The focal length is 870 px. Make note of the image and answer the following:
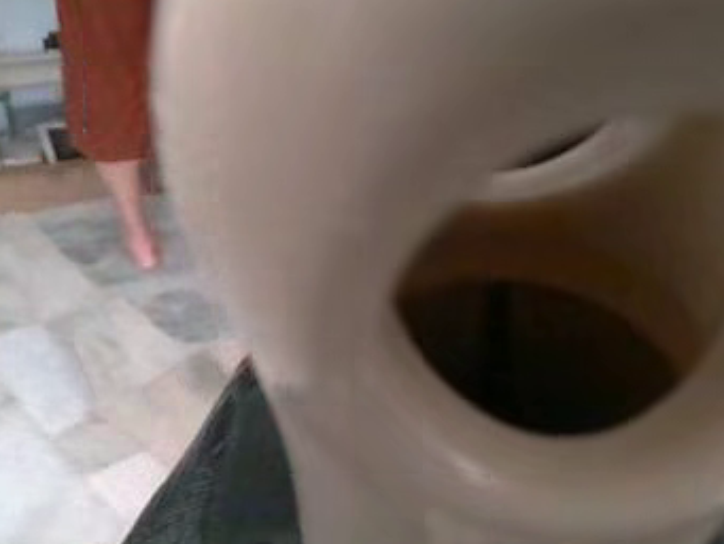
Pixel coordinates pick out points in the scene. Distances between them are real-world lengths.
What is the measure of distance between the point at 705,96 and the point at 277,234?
2.7 cm

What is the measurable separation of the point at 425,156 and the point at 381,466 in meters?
0.019

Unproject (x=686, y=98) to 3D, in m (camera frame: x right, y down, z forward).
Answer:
(0.019, -0.010, 0.051)

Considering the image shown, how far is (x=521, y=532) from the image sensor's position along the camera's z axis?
0.050 metres

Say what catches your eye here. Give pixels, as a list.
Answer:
- beige brush handle (565, 219)

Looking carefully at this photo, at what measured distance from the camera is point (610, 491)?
5.1 centimetres

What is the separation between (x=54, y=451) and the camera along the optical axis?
1210 mm

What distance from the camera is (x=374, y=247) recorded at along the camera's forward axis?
0.053 m

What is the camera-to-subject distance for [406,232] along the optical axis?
0.054m

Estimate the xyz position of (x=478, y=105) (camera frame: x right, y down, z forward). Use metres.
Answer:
(0.007, -0.010, 0.050)

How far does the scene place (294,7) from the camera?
1.99 inches

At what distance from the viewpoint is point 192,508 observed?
64 mm

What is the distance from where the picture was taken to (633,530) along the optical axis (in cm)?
5.1
